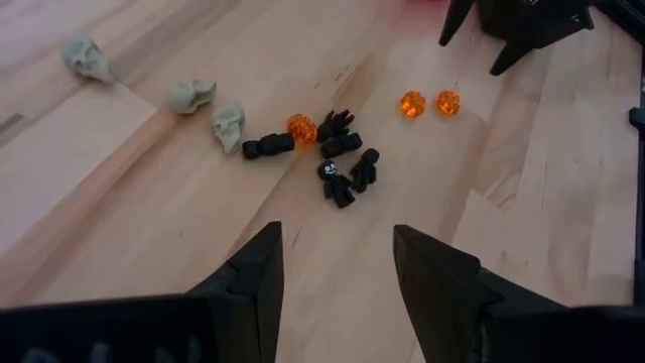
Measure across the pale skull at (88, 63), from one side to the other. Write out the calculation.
Actual size ≈ 2.0 cm
Edges: (84, 75), (96, 45)
Apparent size = sqrt((96 - 84)^2 + (75 - 45)^2) = 32 px
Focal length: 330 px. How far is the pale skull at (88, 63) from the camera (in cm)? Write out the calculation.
Distance from the camera = focal length * actual size / apparent size = 330 * 2.0 / 32 = 20.6 cm
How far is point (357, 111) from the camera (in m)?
0.272
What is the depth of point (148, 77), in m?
0.223
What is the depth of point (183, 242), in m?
0.195
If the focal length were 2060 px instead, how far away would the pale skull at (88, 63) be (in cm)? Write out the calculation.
Distance from the camera = focal length * actual size / apparent size = 2060 * 2.0 / 32 = 128.8 cm
